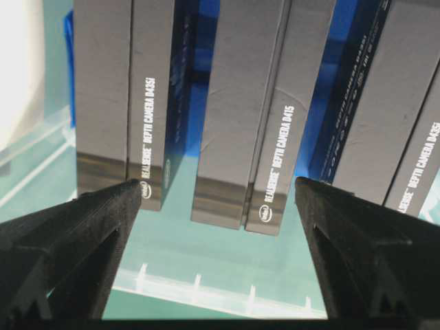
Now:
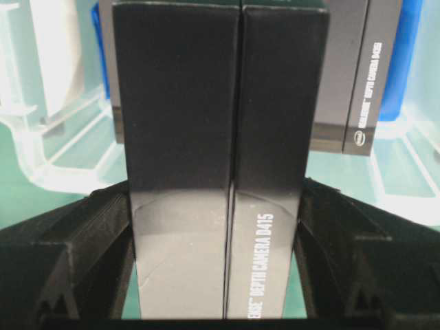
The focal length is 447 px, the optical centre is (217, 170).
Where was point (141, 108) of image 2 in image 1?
out of view
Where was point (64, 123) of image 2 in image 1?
[12, 162]
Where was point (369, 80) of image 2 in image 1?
[418, 166]
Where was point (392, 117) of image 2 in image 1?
hidden
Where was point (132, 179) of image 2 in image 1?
moved
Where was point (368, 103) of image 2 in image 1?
[411, 194]
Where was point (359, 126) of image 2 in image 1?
hidden
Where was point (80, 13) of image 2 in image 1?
[48, 21]
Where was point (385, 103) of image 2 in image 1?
hidden
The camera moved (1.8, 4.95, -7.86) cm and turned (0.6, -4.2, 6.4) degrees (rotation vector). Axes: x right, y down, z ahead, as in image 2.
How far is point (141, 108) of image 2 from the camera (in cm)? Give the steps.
Match in image 1: out of view, so can't triangulate
Depth by eye ~ 12.0 cm
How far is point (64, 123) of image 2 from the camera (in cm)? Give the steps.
Match in image 1: (12, 162)
Lens distortion: small
With the camera's turn undone = (12, 162) rotated by (-0.6, 4.2, -6.4) degrees = (51, 187)
Disparity in y = 187 - 123 = 64 px
Pixels from centre = 187 - 170 = 17 px
Depth = (focal length * move down - pixels from centre * move ahead) / disparity = (447 * 4.95 - 17 * (-7.86)) / 64 = (2212.65 - (-133.62)) / 64 = 2346.27 / 64 = 36.7 cm
